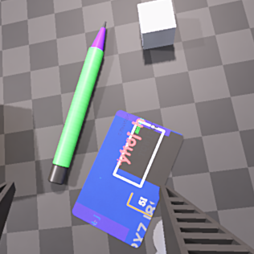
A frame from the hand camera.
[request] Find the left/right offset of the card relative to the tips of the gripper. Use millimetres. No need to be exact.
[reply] Right by 22 millimetres
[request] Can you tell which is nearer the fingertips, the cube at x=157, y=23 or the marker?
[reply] The marker
